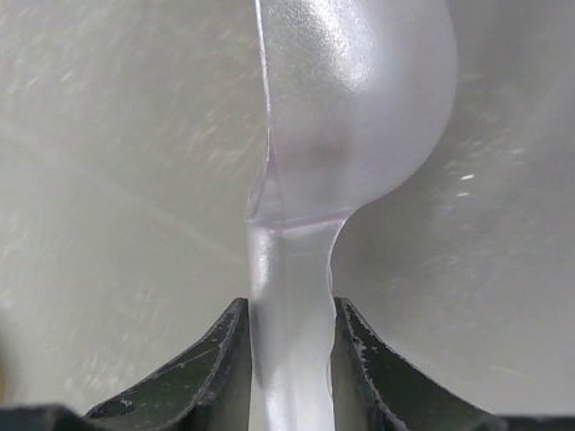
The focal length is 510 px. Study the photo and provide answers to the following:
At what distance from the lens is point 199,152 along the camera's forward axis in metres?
0.156

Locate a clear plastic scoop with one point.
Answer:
(346, 69)

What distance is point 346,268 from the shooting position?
16.3cm

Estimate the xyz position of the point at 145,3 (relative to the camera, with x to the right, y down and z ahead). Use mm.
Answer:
(-38, -57, 142)

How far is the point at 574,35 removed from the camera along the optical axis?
128 millimetres

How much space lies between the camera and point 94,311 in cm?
18.6

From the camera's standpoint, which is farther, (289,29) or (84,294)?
(84,294)

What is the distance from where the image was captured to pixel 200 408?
0.073 m

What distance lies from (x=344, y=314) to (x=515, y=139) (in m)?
0.068

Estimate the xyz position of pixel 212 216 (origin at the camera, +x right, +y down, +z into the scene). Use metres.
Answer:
(-0.024, 0.000, 0.164)

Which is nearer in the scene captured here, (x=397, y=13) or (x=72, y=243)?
(x=397, y=13)

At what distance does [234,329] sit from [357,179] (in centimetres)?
5.6

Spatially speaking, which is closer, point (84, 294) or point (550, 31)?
point (550, 31)

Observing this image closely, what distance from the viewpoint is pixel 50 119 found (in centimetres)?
16.0

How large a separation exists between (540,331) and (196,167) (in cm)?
12.1

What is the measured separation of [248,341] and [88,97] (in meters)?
0.088

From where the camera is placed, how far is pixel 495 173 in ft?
0.473

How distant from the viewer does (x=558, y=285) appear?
15.3 centimetres
